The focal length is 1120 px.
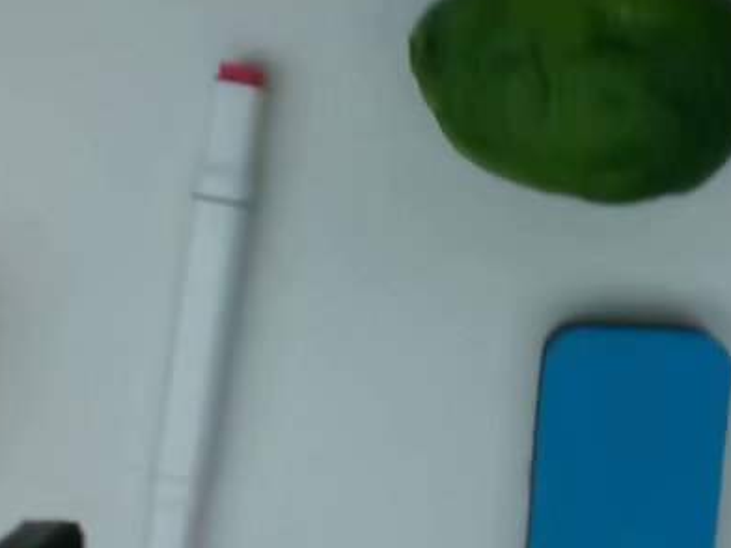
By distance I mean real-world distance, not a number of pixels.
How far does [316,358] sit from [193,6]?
105 mm

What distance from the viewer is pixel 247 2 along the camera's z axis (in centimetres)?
31.9

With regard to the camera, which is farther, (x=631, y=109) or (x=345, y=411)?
(x=345, y=411)

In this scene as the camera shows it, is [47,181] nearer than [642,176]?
No

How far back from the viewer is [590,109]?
0.249m

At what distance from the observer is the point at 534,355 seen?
0.320 m

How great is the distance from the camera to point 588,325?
1.028 ft

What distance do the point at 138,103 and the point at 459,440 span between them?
133 millimetres

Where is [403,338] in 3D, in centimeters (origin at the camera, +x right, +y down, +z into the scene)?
(1.1, 1.9, 32.3)

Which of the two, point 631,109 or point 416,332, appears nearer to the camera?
point 631,109

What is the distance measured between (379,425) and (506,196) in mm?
76

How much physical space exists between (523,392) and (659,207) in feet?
0.213

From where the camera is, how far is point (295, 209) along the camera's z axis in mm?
322

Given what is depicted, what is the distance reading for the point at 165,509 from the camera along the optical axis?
1.061 feet

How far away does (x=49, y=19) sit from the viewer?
1.068ft

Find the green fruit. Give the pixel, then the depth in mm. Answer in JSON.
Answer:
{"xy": [592, 77], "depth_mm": 248}

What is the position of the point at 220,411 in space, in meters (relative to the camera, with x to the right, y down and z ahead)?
(-0.041, 0.039, 0.324)

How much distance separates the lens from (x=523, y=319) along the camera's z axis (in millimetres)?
319
